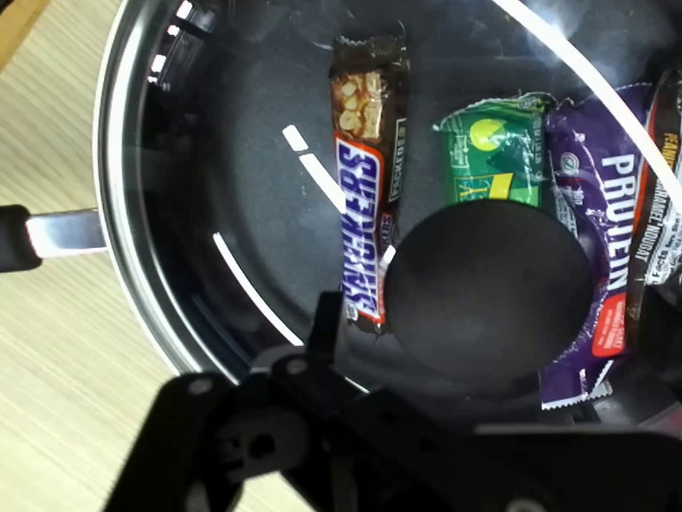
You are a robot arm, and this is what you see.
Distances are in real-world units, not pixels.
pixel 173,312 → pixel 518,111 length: 16.6 cm
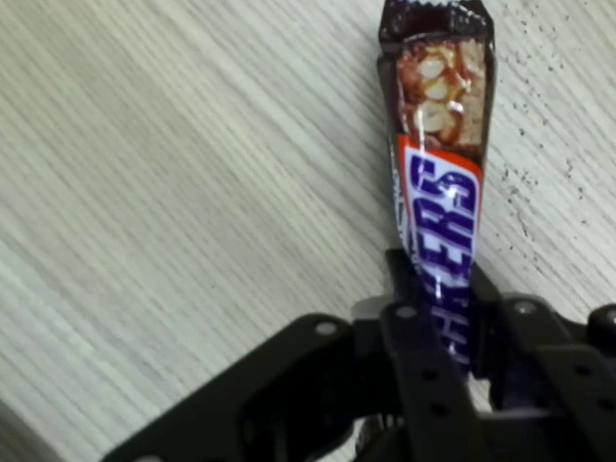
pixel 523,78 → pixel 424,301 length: 8.5 cm
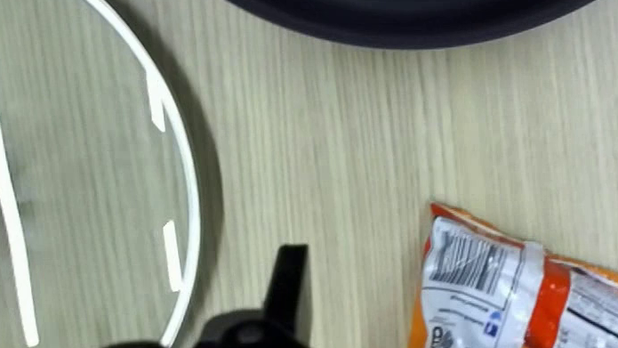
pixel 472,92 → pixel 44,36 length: 20.8 cm
